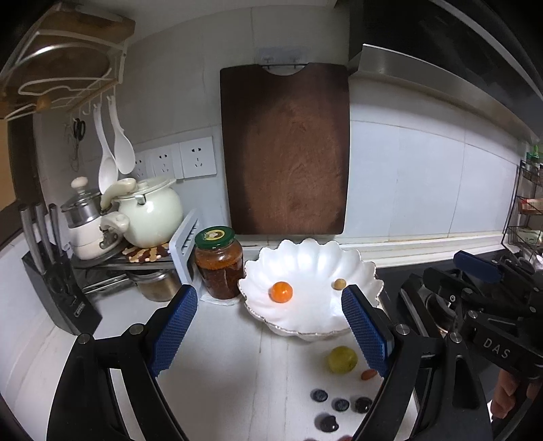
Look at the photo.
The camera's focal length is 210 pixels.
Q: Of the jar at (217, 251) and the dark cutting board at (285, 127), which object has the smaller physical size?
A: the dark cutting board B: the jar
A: B: the jar
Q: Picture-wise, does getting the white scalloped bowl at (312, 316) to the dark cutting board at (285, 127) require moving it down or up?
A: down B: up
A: B: up
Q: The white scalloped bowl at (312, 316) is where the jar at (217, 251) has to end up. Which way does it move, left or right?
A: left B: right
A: B: right
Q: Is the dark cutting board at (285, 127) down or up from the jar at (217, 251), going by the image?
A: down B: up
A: B: up
